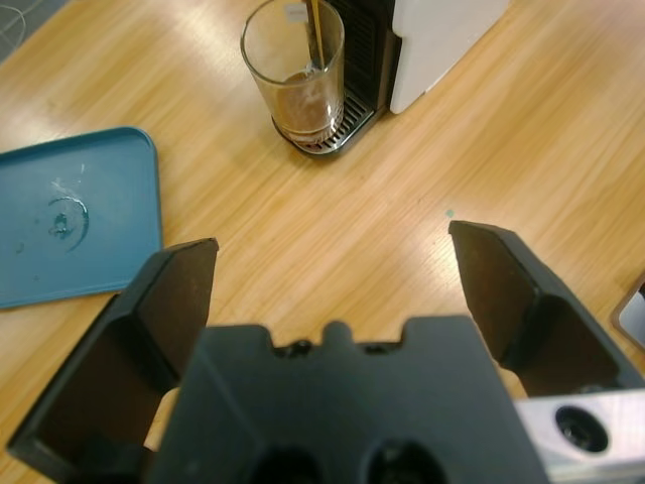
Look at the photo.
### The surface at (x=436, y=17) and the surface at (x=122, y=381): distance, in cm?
About 27.9 cm.

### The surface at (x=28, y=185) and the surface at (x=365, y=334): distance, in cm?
About 39.2 cm.

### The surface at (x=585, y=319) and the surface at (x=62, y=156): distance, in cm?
About 44.5 cm.

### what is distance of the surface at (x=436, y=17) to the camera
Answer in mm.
About 213 mm.

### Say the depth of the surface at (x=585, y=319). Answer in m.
About 0.065 m.

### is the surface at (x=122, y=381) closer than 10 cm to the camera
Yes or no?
Yes.

